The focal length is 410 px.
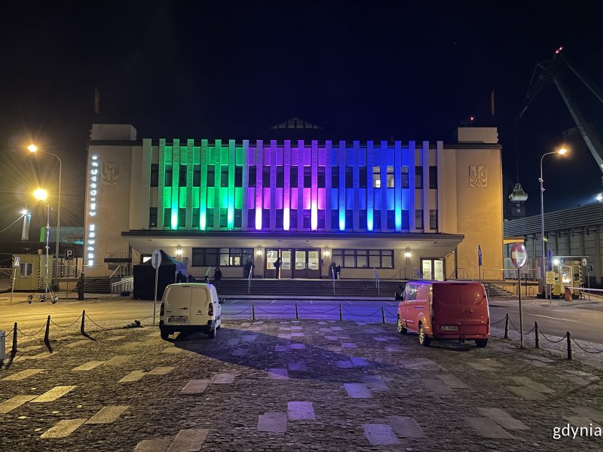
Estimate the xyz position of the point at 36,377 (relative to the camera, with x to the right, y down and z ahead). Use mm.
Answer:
(-5421, 3108, 8435)

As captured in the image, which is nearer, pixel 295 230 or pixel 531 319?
pixel 531 319

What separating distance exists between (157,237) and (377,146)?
2214 cm

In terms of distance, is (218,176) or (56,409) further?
(218,176)

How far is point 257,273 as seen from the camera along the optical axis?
38.7 metres

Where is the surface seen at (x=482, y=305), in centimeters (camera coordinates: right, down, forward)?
(510, 225, 1168)

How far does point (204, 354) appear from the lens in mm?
10855

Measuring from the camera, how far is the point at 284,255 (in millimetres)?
39122

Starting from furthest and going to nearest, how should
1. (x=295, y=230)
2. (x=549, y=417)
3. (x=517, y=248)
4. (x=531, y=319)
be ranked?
(x=295, y=230), (x=531, y=319), (x=517, y=248), (x=549, y=417)

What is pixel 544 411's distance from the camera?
258 inches

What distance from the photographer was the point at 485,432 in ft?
18.5

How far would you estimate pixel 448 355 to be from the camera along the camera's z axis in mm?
10945

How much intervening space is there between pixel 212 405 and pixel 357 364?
161 inches

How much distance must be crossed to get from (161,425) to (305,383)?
10.2ft

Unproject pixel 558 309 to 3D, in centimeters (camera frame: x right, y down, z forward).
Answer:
(1471, 477, 2368)

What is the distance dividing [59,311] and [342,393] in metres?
18.6

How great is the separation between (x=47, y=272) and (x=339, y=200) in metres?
24.3

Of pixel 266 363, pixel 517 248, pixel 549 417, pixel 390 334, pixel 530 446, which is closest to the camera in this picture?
pixel 530 446

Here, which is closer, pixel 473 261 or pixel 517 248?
pixel 517 248

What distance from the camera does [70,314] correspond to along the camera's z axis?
19558mm

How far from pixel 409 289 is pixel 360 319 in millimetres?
5041

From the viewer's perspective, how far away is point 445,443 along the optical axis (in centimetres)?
523

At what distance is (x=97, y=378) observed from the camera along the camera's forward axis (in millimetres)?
8367
